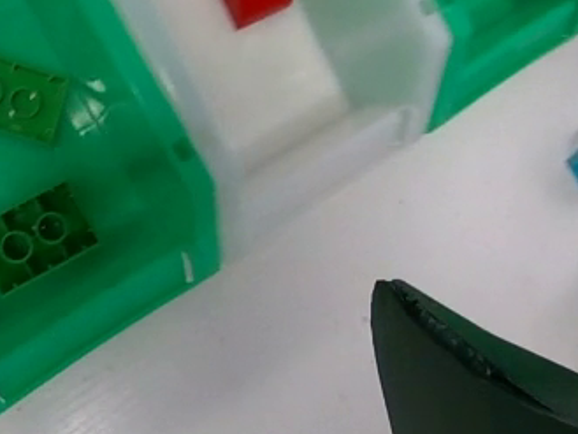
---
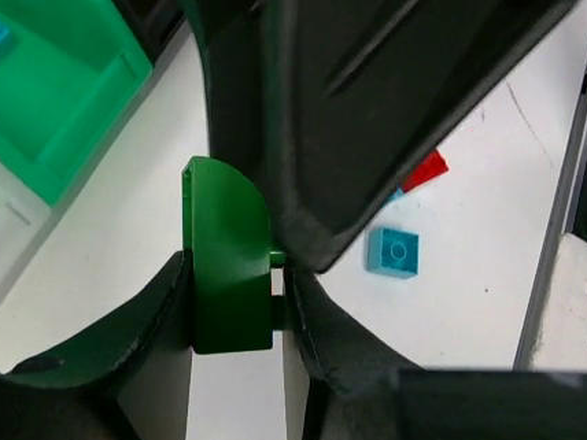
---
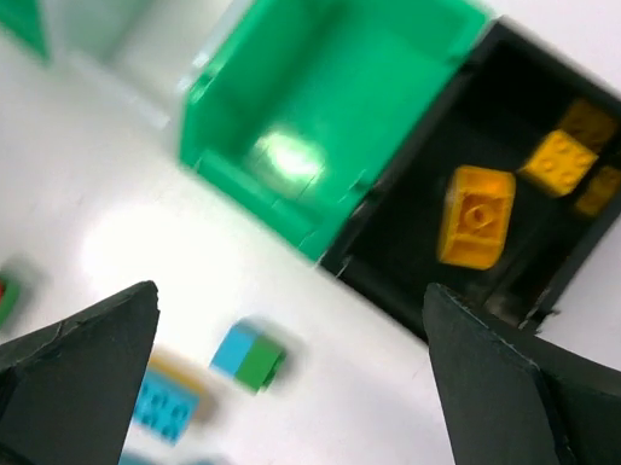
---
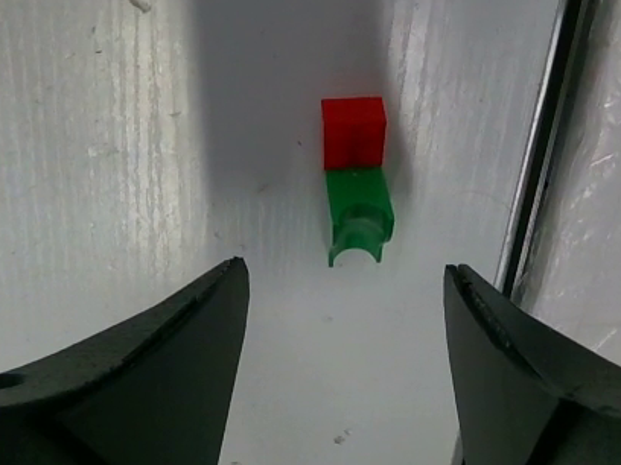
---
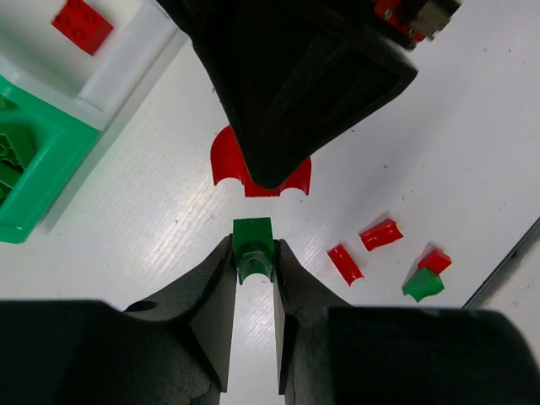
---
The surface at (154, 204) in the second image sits 369 mm from the camera.
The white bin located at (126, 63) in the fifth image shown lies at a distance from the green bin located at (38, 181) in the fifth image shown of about 118 mm.
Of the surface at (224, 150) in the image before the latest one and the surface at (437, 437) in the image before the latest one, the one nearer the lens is the surface at (224, 150) in the image before the latest one.
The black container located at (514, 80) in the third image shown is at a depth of 295 mm.
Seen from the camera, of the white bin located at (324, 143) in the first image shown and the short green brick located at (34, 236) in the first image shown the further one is the white bin.
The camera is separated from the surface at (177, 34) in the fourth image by 151 mm.
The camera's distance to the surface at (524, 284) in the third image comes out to 306 mm.
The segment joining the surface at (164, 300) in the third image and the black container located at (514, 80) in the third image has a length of 287 mm.
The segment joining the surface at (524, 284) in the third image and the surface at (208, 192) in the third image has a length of 231 mm.
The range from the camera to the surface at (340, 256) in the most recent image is 298 mm.
